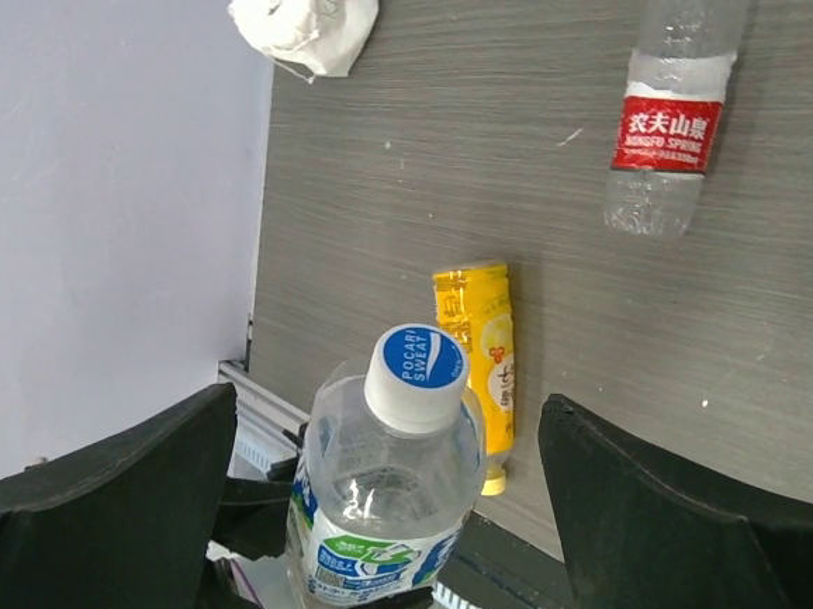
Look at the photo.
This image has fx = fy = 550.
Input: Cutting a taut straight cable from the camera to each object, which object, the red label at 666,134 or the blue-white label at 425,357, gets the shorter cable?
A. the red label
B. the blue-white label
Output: B
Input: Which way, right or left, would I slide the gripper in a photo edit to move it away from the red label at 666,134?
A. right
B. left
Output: B
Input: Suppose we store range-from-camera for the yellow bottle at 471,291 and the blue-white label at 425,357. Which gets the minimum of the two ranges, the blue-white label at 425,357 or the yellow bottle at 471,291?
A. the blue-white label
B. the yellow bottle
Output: A
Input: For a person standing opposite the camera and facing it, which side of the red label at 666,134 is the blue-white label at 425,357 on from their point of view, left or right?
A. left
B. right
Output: B
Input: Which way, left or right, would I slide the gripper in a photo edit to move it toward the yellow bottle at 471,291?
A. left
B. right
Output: B
